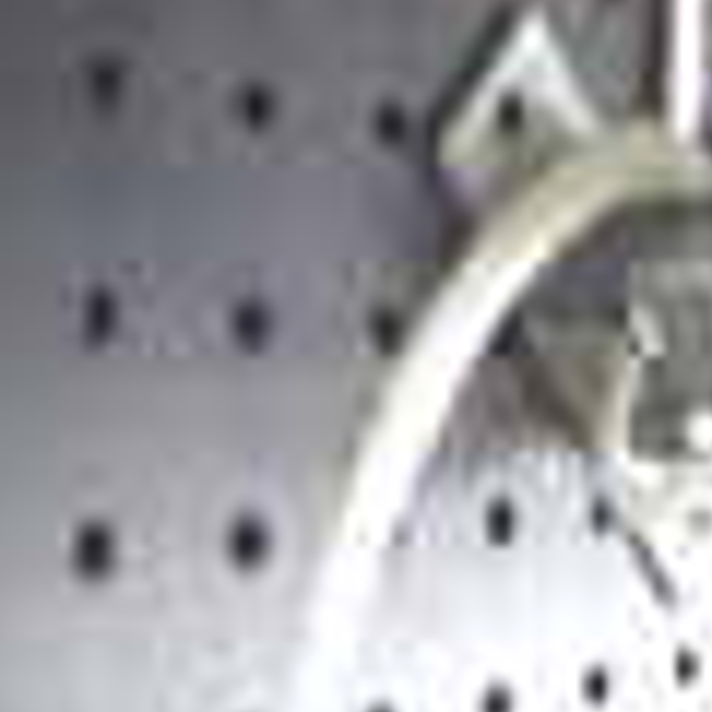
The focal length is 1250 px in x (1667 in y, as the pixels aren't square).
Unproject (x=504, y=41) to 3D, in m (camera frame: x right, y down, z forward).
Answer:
(0.025, -0.039, 0.205)

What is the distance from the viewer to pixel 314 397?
0.620ft

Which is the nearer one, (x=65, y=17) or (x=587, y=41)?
(x=65, y=17)

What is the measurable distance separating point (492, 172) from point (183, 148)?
2.10 inches

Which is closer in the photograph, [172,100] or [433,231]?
[172,100]

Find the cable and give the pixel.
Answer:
[373,504]

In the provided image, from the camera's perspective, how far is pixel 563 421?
217 mm

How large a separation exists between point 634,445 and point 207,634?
3.03 inches

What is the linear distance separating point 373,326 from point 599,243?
42 mm

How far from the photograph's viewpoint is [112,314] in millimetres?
174

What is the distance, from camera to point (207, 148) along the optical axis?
178 mm

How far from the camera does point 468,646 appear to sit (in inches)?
8.11

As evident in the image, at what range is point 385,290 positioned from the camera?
19.6 cm

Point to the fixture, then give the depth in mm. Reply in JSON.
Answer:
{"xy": [504, 100], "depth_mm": 208}

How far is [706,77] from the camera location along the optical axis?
23.6 centimetres

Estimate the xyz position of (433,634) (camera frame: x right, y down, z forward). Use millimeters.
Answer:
(12, 34, 202)

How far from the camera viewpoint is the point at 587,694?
22.9 cm
